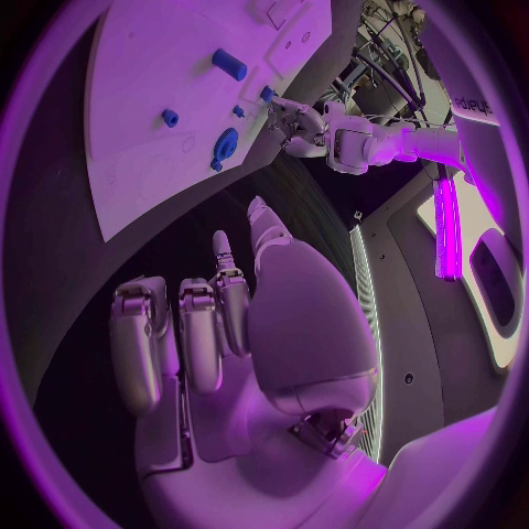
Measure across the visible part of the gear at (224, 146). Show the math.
True size ≈ 5.6 cm
Edges: (217, 158), (235, 131)
Size in the image = √((235 - 217)² + (158 - 131)²) = 32 px
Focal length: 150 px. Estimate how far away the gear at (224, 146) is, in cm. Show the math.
Depth = focal length × true size / size in the image = 150 × 5.6 / 32 = 26.2 cm
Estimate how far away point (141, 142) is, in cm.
11.1
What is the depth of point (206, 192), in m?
0.390
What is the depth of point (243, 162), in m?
0.456
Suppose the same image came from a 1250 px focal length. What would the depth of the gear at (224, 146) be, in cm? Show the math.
Depth = focal length × true size / size in the image = 1250 × 5.6 / 32 = 218.8 cm
